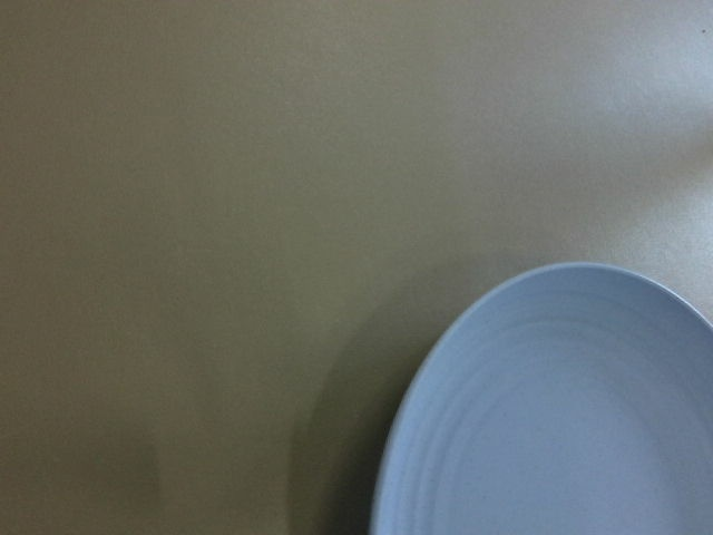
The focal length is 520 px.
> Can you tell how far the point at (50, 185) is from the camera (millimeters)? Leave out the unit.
174
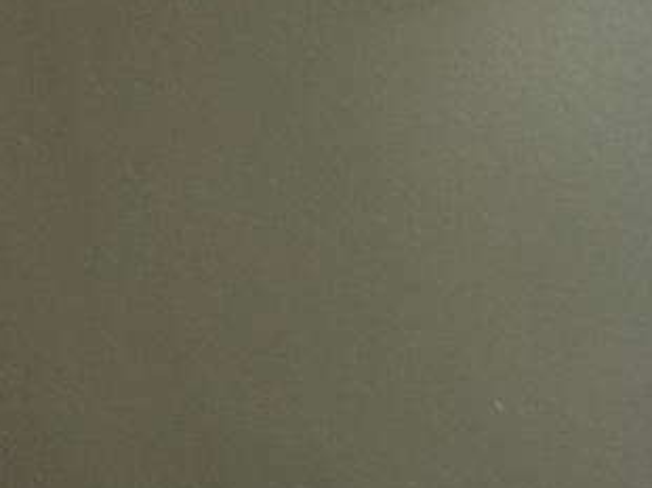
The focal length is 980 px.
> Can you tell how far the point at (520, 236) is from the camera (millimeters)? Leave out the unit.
296
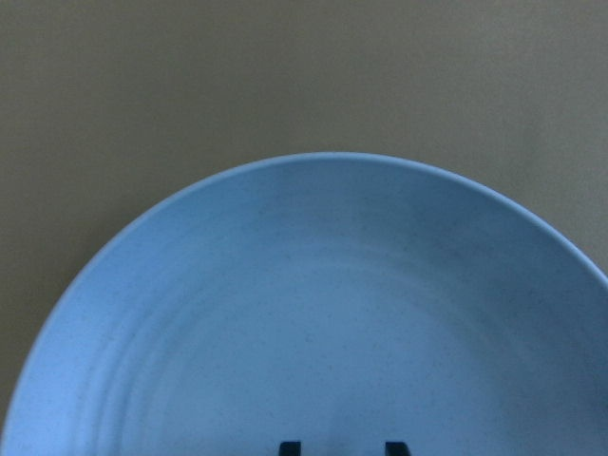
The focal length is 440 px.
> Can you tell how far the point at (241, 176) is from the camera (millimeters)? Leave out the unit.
154
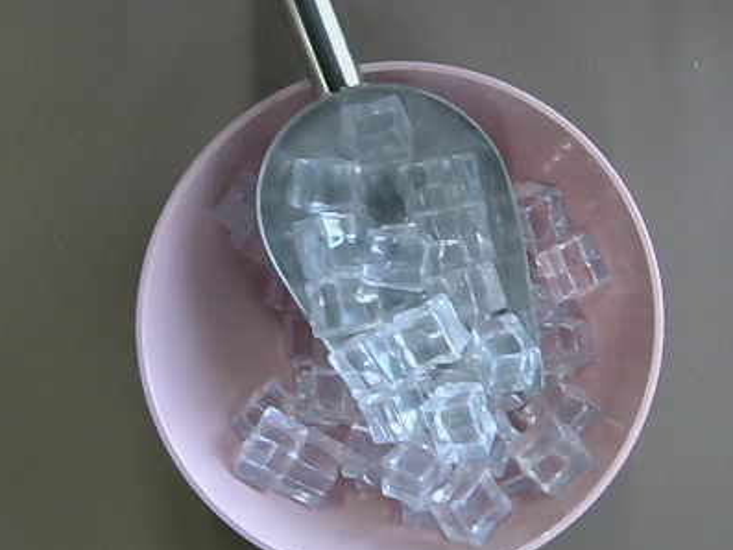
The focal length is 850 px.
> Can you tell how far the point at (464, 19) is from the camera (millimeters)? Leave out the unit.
422
